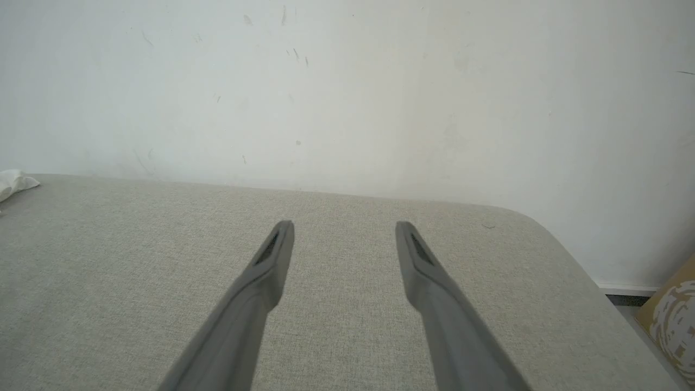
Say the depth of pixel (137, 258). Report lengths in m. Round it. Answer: Approx. 0.29 m
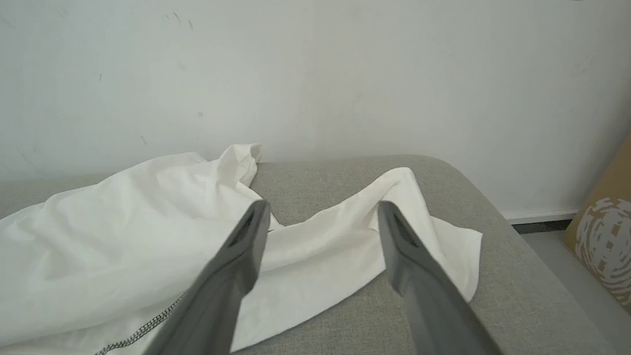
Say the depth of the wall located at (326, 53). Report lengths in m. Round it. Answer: Approx. 0.48 m
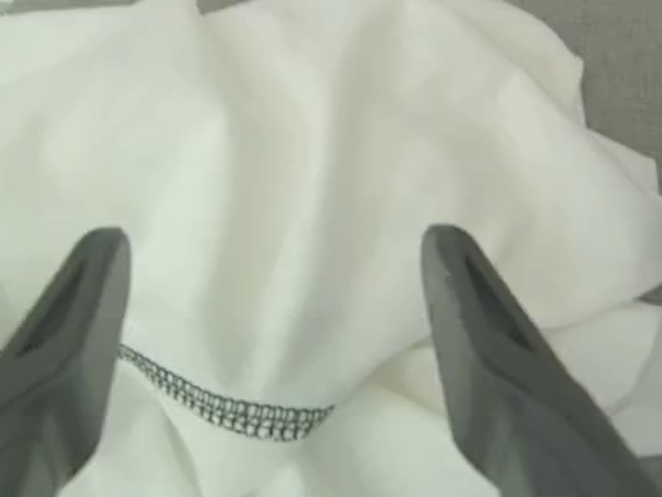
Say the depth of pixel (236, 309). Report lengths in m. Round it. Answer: Approx. 0.18 m
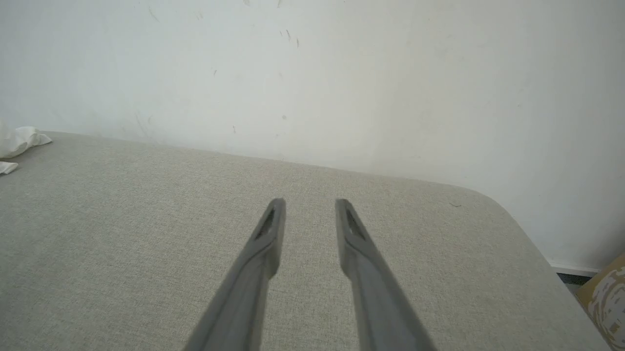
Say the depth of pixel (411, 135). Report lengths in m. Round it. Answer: Approx. 0.51 m
